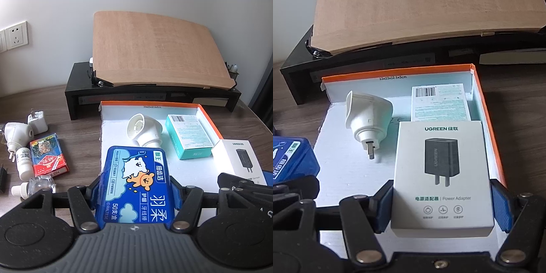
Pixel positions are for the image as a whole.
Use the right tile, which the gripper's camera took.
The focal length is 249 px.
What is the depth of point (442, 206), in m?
0.120
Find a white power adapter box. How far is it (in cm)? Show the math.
Position in the image: (442, 175)
Edges: (394, 179), (488, 178)
Size in the image = sqrt((488 - 394)^2 + (179 - 178)^2) = 94 px
Physical size ≈ 5.0 cm
Depth = focal length * physical size / size in the image = 249 * 5.0 / 94 = 13.2 cm
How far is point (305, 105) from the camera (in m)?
0.370
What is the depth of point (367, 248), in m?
0.060
